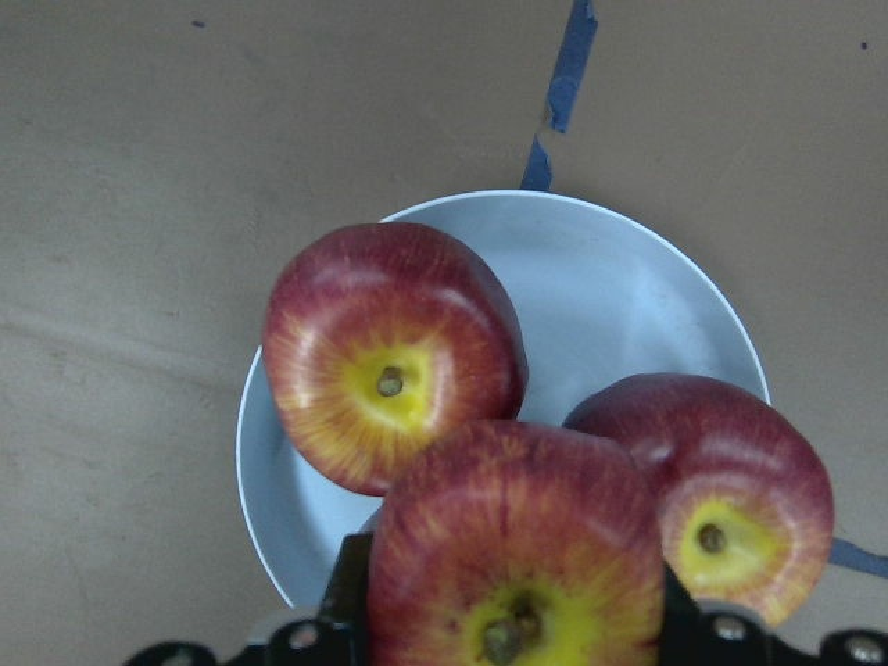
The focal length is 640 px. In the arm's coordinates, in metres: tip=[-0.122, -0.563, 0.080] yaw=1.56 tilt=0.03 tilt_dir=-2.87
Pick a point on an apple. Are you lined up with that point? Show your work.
Apple: at (738, 482)
Going straight down, the gripper lands at: (482, 474)
Offset right in the image ~ 0.066 m
Offset up in the image ~ 0.017 m
Image right, in the arm's axes = (cos(yaw), sin(yaw)) = (cos(1.56), sin(1.56)) = (0.011, 1.000)
Image up, in the arm's axes = (-sin(yaw), cos(yaw)) = (-1.000, 0.011)
Move = offset right * image right + offset up * image up = 0.066 * (0.011, 1.000) + 0.017 * (-1.000, 0.011) = (-0.016, 0.066) m
Target = tip + move = (-0.122, -0.563) + (-0.016, 0.066) = (-0.138, -0.497) m
Distance to move = sqrt((-0.016)**2 + 0.066**2) = 0.068 m
Lined up (within 0.02 m)? 0.068 >= 0.02, so no
